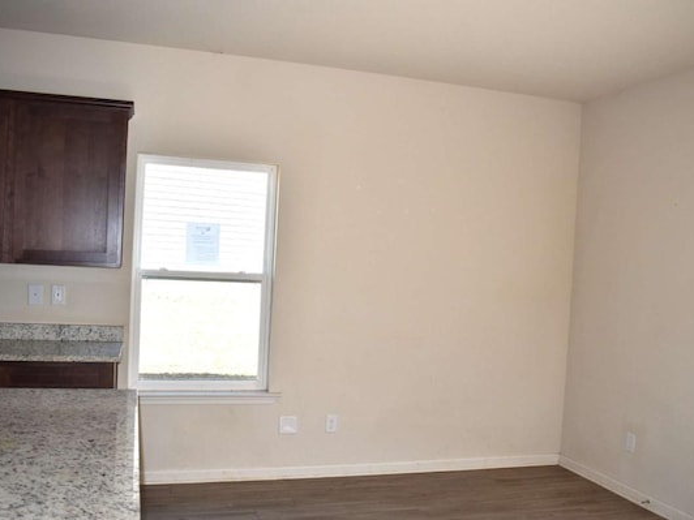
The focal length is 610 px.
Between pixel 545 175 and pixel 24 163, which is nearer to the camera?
pixel 24 163

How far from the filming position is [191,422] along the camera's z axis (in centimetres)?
376

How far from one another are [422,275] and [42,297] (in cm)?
242

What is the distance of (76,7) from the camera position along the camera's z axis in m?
3.05

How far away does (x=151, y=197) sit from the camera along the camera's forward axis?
3673 millimetres

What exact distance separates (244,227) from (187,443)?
1405 mm

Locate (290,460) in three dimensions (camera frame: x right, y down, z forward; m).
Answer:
(-0.37, 1.32, 3.96)

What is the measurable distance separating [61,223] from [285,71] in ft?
5.46

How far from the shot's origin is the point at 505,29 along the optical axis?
3.18 metres

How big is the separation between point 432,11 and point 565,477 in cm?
323

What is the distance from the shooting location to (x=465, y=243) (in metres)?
4.32

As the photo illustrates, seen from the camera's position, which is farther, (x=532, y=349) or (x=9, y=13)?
(x=532, y=349)

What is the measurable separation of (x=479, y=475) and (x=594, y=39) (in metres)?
2.87

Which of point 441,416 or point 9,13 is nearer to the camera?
point 9,13

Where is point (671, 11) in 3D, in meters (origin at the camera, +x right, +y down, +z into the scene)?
(1.50, -1.16, 2.87)

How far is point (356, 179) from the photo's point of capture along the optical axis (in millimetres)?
4048

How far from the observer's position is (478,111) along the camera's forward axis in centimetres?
432

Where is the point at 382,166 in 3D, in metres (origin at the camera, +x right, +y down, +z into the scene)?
(0.24, -0.64, 4.11)

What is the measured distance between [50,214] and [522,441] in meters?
3.53

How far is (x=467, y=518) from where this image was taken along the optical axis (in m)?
3.51

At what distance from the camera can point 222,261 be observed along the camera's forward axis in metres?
3.83
